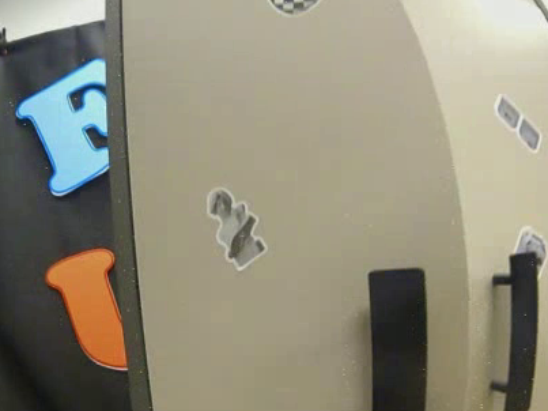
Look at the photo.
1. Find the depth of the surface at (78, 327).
About 33.2in.
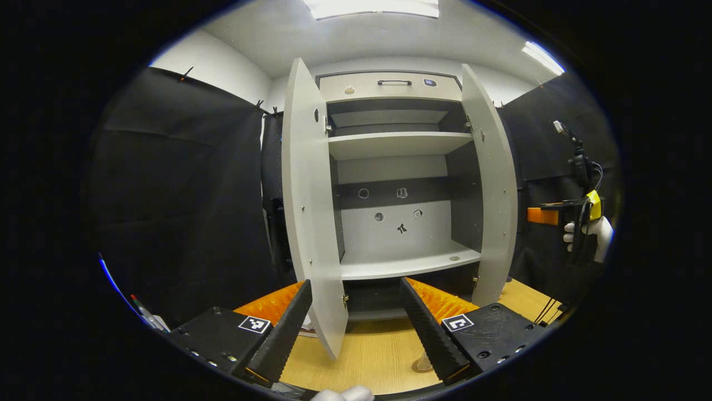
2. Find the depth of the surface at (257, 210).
About 38.2in.
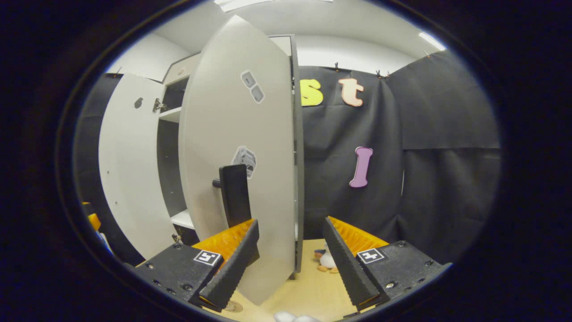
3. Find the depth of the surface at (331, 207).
About 37.2in.
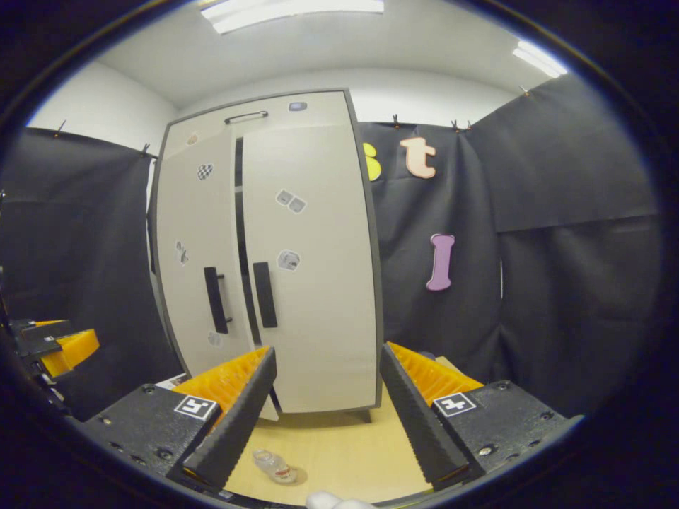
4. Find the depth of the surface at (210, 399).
About 2.7in.
